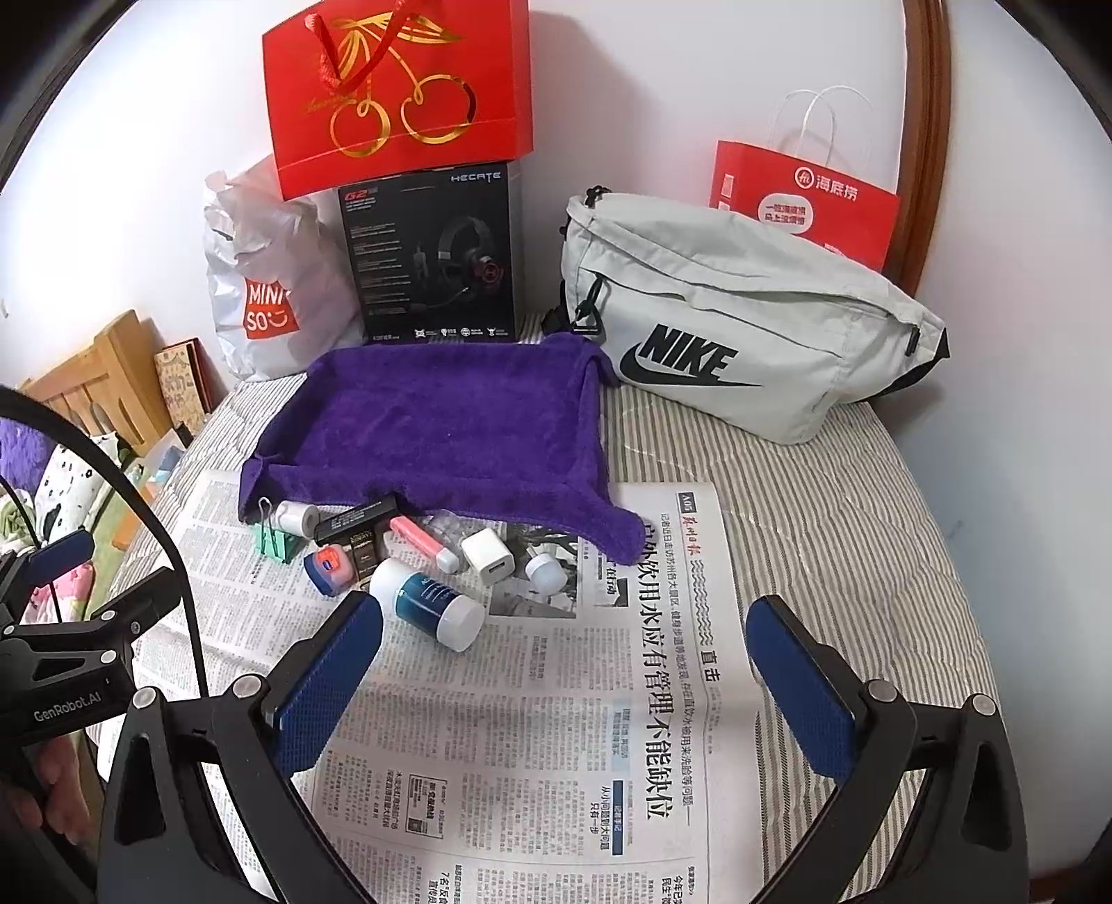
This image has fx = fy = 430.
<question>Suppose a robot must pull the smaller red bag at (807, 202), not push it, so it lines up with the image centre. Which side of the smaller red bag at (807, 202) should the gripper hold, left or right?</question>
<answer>left</answer>
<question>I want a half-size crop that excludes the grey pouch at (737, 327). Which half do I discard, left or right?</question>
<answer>right</answer>
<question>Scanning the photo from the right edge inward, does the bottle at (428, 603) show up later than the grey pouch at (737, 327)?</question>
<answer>yes</answer>
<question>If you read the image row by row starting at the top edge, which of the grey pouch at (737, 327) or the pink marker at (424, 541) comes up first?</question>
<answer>the grey pouch</answer>
